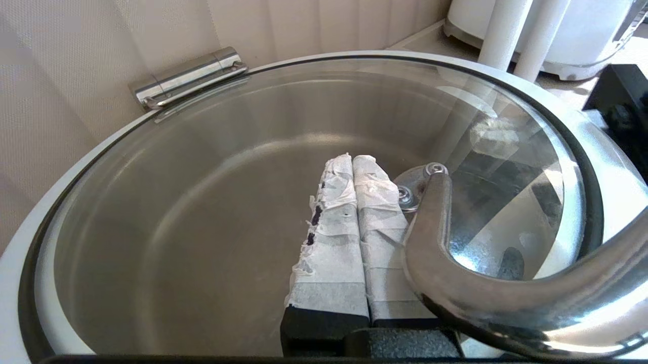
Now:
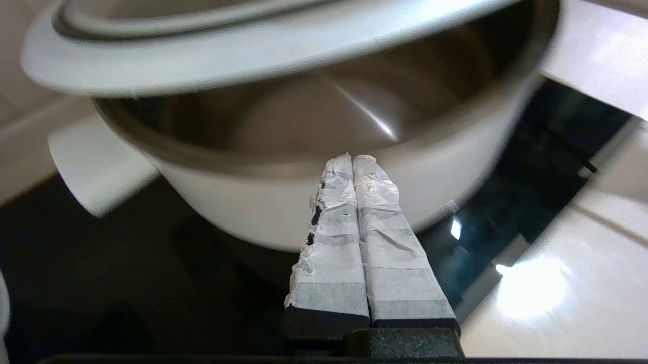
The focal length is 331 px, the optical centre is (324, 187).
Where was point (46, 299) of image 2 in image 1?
out of view
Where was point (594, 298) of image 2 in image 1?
out of view
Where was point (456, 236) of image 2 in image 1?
out of view
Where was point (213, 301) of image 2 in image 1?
out of view
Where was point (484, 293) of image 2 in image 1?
out of view
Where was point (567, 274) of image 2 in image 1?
out of view
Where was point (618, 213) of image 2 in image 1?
out of view
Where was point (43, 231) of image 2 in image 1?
out of view
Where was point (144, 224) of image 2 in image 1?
out of view
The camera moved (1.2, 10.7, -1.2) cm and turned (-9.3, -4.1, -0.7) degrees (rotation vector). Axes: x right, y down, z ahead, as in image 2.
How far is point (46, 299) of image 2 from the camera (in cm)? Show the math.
Match in image 1: out of view, so can't triangulate
Depth ≈ 24.3 cm
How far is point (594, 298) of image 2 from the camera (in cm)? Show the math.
Match in image 1: out of view, so can't triangulate
Depth ≈ 20.7 cm
